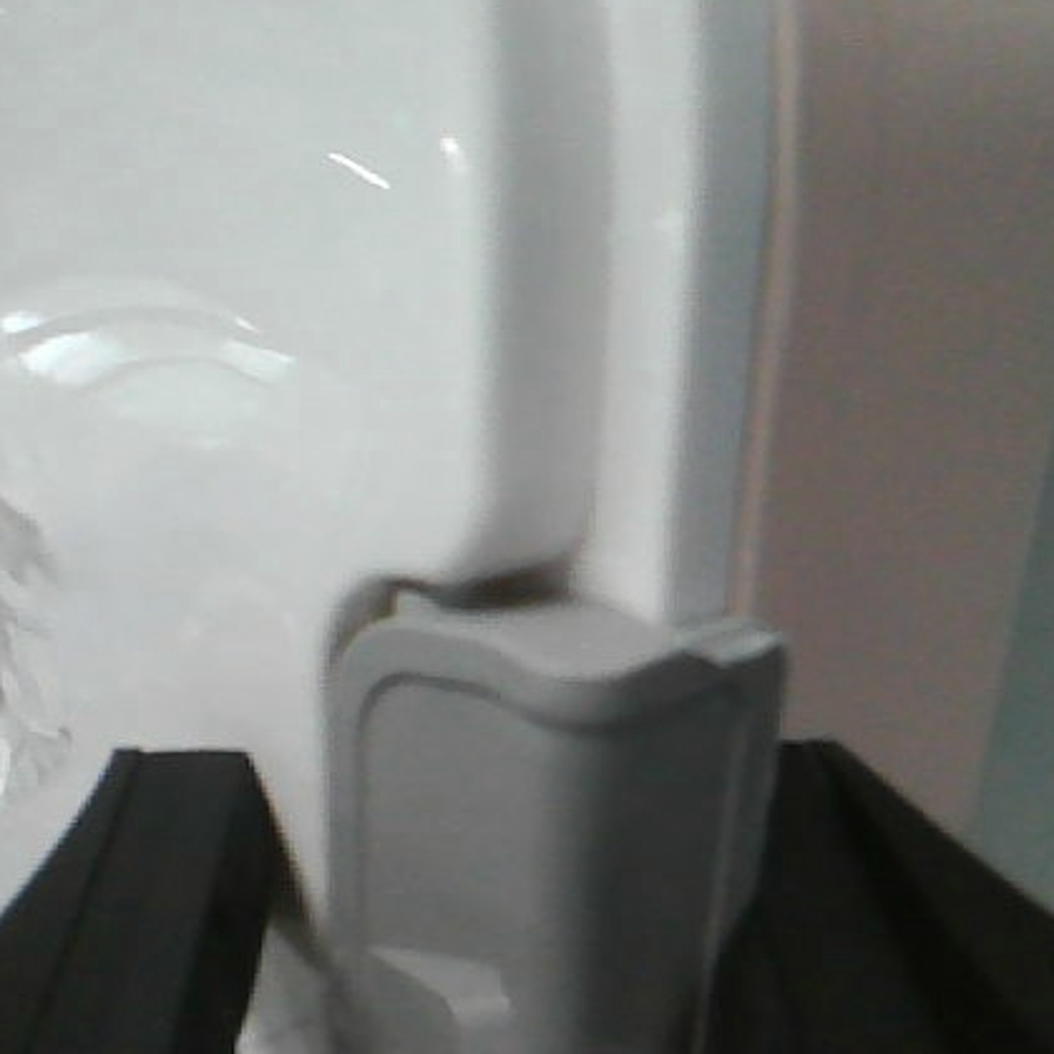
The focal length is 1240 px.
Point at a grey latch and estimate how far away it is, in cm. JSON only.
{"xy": [552, 771], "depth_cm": 7.8}
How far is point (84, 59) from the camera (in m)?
0.101
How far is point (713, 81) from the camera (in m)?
0.077
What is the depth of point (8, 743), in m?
0.158
